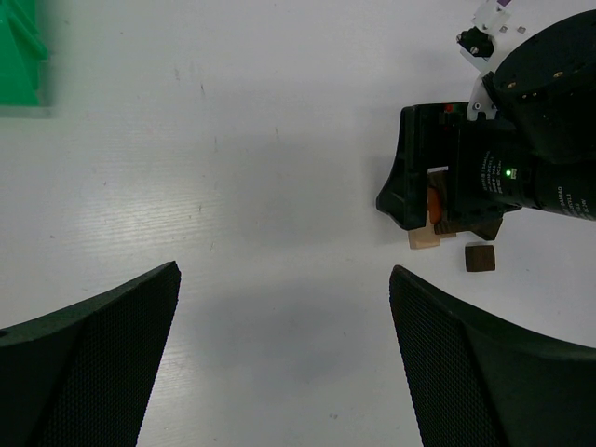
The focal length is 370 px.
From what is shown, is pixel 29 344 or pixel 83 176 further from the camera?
pixel 83 176

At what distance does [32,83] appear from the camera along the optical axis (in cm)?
32.2

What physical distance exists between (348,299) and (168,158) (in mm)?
234

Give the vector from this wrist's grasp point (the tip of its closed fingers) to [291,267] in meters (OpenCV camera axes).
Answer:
(0.000, 0.025, 0.227)

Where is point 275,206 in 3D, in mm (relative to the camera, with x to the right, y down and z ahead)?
(-22, -20, 378)

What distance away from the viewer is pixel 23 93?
302 millimetres

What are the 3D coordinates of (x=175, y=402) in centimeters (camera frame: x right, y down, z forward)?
(-11.4, 16.6, 34.0)

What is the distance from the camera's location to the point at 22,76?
0.29 m

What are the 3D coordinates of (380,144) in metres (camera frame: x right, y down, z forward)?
(0.095, -0.092, 0.412)

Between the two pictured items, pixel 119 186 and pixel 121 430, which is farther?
pixel 119 186

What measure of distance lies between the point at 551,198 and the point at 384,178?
196 millimetres

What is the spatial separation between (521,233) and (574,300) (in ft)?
0.37

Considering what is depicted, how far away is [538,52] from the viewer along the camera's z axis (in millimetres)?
184

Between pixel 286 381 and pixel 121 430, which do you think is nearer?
pixel 121 430

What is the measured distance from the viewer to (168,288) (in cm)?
13.7

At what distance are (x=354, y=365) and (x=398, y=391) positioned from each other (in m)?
0.06

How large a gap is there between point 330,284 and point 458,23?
363 mm

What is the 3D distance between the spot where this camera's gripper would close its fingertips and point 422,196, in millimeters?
191

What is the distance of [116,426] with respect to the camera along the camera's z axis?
0.326 ft

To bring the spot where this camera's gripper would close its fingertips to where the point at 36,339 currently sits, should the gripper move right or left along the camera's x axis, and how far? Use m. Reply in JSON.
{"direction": "left", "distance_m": 0.046}

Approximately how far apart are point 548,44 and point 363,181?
0.759ft

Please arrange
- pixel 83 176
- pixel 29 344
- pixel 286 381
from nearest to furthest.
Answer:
pixel 29 344 < pixel 83 176 < pixel 286 381

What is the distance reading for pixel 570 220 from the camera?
1.527 feet

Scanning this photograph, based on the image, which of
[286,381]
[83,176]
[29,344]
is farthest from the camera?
[286,381]

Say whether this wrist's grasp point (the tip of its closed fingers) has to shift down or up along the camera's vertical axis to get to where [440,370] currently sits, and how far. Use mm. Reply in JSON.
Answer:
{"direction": "down", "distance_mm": 20}

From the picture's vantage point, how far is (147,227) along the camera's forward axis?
1.141 feet

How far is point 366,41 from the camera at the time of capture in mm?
419
